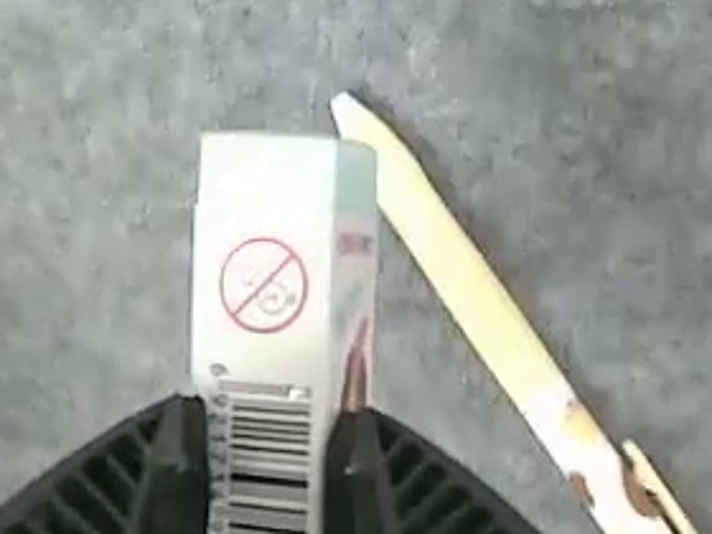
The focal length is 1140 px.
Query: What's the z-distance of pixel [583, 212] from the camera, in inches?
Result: 8.9in
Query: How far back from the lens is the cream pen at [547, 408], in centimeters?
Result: 21.7cm
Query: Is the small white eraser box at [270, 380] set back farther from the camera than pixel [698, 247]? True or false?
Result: False
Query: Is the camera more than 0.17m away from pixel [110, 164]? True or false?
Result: True
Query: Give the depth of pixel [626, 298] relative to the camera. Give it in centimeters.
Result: 22.7cm
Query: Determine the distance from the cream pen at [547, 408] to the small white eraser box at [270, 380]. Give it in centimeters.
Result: 9.8cm
